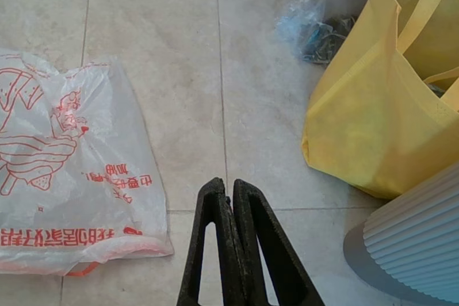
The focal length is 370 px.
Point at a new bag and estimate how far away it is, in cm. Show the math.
Position in the image: (62, 169)
Endpoints: (49, 274), (68, 70)
Apparent span = √((68 - 49)² + (274 - 70)²) = 205 px
True span ≈ 37.3 cm
Depth = focal length × true span / apparent span = 370 × 37.3 / 205 = 67.3 cm
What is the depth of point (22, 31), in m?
0.828
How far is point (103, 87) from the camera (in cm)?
69.6
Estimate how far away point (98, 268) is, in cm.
66.7
